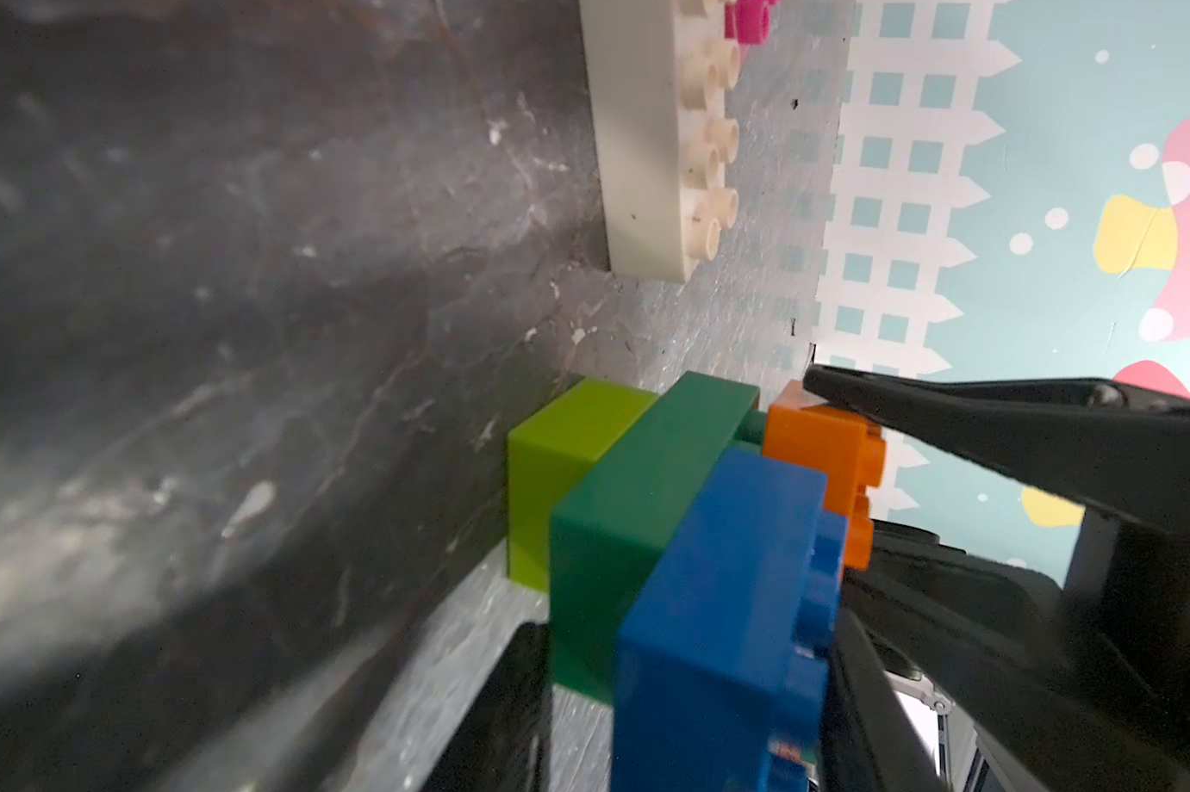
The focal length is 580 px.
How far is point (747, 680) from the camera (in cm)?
7.2
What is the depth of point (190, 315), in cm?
5.4
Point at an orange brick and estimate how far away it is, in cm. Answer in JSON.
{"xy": [818, 438], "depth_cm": 13.1}
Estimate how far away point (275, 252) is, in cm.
6.1
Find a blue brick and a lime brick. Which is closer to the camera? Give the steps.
Blue brick: pixel (726, 632), depth ≈ 7.8 cm
Lime brick: pixel (559, 442), depth ≈ 10.9 cm
Comparison: 7.8 < 10.9
Closer to the camera: blue brick
